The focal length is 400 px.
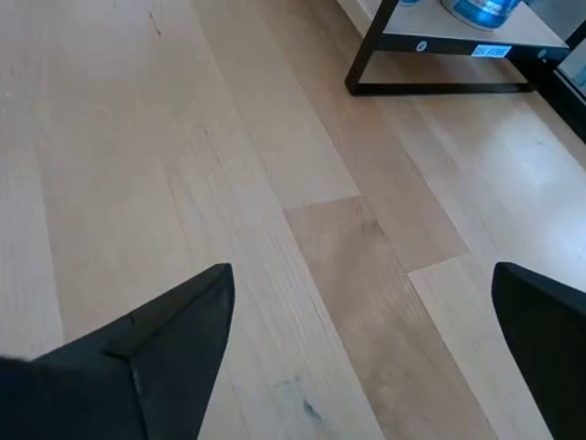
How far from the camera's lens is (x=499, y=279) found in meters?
0.101

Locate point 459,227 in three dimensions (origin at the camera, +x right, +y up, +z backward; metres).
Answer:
(0.094, -0.004, -0.218)

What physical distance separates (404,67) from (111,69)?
0.196m

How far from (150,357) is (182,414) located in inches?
0.78

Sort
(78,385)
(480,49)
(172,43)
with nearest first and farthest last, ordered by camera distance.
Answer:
(78,385) < (172,43) < (480,49)

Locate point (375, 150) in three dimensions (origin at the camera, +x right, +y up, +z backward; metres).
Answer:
(0.049, 0.041, -0.233)

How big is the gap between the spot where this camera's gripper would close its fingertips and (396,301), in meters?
0.079

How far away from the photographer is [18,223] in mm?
153

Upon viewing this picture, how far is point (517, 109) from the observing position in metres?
0.312

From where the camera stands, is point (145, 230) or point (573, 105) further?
point (573, 105)

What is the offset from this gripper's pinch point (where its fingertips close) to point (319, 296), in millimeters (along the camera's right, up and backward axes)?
(-7, -14, -62)

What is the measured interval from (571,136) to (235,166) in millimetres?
290

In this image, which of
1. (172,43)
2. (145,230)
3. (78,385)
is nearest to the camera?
(78,385)

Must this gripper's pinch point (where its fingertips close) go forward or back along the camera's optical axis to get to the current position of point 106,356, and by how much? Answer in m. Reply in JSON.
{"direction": "back", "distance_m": 0.044}

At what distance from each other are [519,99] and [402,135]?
151mm

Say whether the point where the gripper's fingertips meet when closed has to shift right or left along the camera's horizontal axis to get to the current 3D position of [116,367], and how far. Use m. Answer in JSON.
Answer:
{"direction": "left", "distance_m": 0.045}

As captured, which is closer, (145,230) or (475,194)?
(145,230)

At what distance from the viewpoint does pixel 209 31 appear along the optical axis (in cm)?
25.1

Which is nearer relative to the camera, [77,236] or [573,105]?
[77,236]

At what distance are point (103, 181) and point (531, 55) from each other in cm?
30.7

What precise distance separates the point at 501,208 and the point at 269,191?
147mm

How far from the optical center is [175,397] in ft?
0.252

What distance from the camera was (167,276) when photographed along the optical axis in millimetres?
157

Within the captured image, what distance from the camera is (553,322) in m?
0.079

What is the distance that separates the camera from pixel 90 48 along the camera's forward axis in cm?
21.3

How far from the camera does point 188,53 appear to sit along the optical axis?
0.233 m

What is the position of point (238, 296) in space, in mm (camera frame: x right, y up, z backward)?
(-21, -30, -161)
